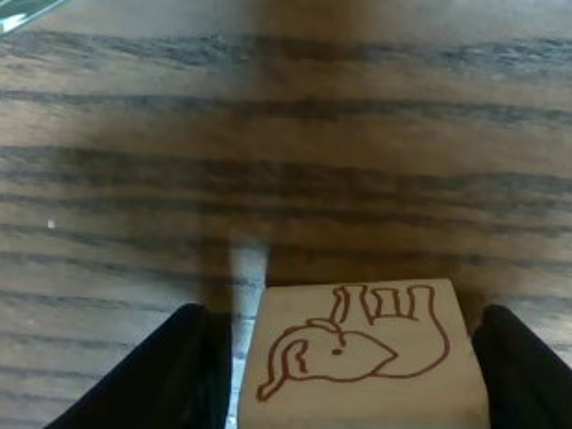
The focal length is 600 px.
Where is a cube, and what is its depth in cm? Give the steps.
Pixel: (363, 387)
Endpoints: (247, 368), (478, 368)
Apparent size = 478 - 247 = 231 px
Actual size ≈ 3.0 cm
Depth = focal length × actual size / apparent size = 600 × 3.0 / 231 = 7.8 cm
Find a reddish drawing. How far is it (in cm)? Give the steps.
Pixel: (380, 339)
Endpoints: (271, 348), (439, 322)
Apparent size = √((439 - 271)² + (348 - 322)²) = 170 px
Actual size ≈ 2.4 cm
Depth = focal length × actual size / apparent size = 600 × 2.4 / 170 = 8.5 cm
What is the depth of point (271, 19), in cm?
8.7
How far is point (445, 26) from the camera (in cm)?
8.6
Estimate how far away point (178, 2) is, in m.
0.086
